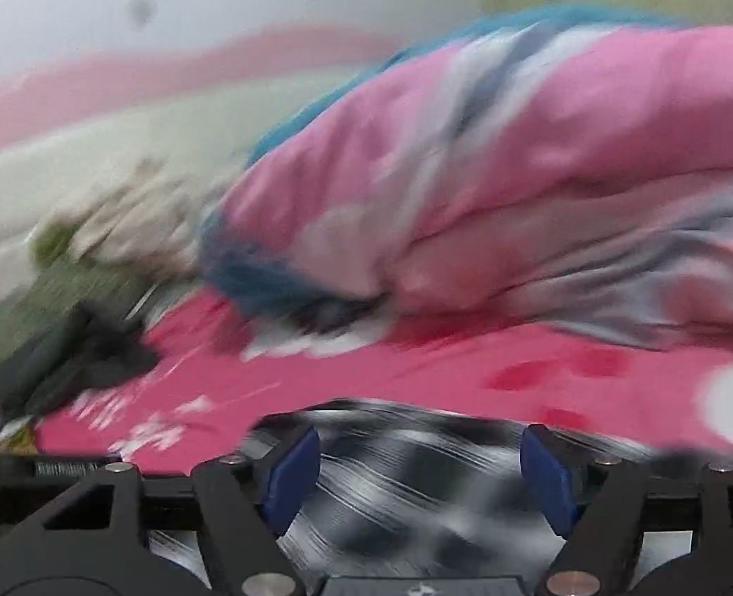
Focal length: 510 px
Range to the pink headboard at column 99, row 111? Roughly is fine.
About 104 cm from the camera.

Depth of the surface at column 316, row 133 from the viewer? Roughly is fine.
Looks like 52 cm.

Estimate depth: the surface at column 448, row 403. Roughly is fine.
Estimated at 41 cm.

